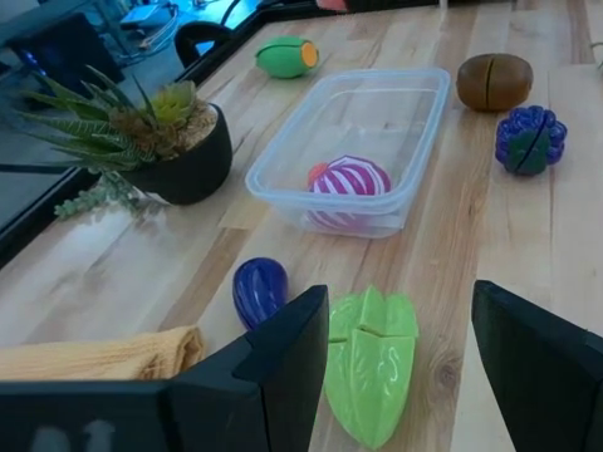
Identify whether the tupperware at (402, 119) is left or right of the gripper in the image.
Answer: right
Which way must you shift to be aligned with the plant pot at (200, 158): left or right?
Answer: left
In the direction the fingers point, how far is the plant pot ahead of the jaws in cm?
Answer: 24.0 centimetres
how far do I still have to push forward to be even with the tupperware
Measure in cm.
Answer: 31.9 centimetres
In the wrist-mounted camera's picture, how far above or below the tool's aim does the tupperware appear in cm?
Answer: up: 2.1 centimetres
